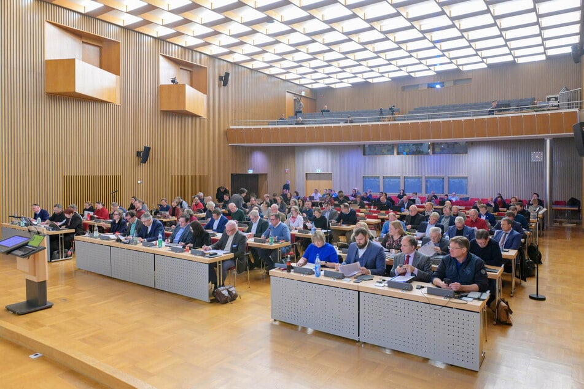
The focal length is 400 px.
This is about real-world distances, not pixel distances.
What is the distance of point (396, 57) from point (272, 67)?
19.0 ft

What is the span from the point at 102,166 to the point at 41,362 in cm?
1036

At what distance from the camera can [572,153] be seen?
17.2m

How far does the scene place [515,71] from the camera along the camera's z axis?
19.0 meters

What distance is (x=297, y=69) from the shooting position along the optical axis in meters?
20.1

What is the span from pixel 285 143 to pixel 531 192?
11.3 metres

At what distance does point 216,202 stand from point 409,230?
36.1 ft

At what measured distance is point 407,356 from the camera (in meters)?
4.52

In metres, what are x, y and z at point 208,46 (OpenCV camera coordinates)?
(-3.46, -6.15, 16.73)

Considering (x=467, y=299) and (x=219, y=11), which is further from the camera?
(x=219, y=11)

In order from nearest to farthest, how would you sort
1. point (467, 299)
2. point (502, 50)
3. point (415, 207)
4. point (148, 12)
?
1. point (467, 299)
2. point (415, 207)
3. point (148, 12)
4. point (502, 50)

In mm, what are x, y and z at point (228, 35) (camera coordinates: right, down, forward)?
(-2320, -5790, 14664)

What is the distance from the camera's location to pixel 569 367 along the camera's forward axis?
4.16 m

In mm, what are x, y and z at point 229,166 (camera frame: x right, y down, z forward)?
(-2951, -1329, 19203)

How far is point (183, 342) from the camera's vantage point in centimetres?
496

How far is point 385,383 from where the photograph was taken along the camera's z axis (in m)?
3.95

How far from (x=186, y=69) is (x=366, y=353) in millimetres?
15470

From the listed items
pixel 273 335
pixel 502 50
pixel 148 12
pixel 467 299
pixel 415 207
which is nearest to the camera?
pixel 467 299

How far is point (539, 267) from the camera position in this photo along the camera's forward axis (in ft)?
28.8

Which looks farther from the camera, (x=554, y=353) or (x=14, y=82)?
(x=14, y=82)

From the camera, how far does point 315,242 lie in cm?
592

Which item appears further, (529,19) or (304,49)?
(304,49)

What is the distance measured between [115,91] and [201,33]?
376cm
